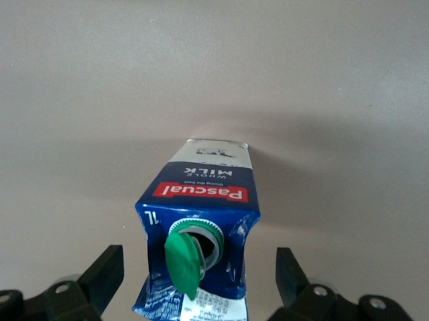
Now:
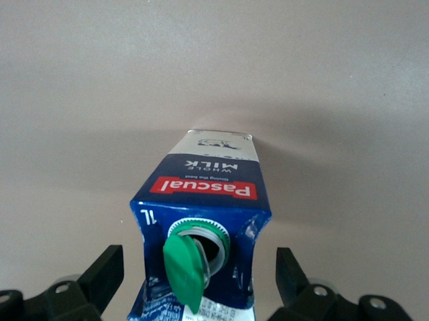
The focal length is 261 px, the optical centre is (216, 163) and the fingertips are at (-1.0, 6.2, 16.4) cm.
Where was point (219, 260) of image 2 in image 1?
[214, 256]
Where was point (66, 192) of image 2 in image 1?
[70, 198]
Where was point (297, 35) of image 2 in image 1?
[289, 51]
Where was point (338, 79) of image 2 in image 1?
[327, 92]
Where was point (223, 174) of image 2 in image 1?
[218, 179]
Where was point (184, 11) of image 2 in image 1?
[183, 30]
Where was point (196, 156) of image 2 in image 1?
[194, 163]
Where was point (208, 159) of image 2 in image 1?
[205, 166]
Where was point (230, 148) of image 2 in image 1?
[226, 156]
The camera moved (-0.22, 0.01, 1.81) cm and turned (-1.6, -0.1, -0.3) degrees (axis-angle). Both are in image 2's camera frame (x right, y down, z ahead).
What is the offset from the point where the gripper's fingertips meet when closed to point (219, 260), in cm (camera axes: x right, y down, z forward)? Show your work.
Same point in image 1: (214, 256)
Lens distortion: small
Without the rotation = (214, 256) rotated by (1.6, 0.1, 0.3) degrees = (214, 248)
Parallax in y = 248 - 260 = -12 px
Pixels from centre = 248 - 163 = 85 px
Depth = (focal length * move down - pixels from centre * move ahead) / parallax = (261 * 0.01 - 85 * 1.81) / (-12) = (2.61 - 153.85) / (-12) = -151.24 / (-12) = 12.6 cm
Right of the camera = (x - centre x) * depth / focal length = (219 - 216) * 12.6 / 261 = 0.1 cm
Down from the camera = (y - centre y) * depth / focal length = (260 - 163) * 12.6 / 261 = 4.7 cm
Offset = (right, down, depth) - fingertips = (0.1, 4.7, 12.6) - (-1.0, 6.2, 16.4) = (1.1, -1.5, -3.8) cm
If I closed now, would that point be between the fingertips? no
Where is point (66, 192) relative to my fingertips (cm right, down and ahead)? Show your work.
Same point in image 1: (70, 198)
Lens distortion: small
Without the rotation = (70, 198) rotated by (1.6, 0.1, 0.3) degrees = (71, 190)
Parallax in x = 71 - 66 = 5 px, too small to triangulate
Depth: about 34.4 cm
Right of the camera: about -20.0 cm
Down from the camera: about 3.9 cm
Offset = (right, down, depth) - fingertips = (-20.0, 3.9, 34.4) - (-1.0, 6.2, 16.4) = (-19.0, -2.3, 18.0) cm
If I closed now, would that point be between the fingertips? no
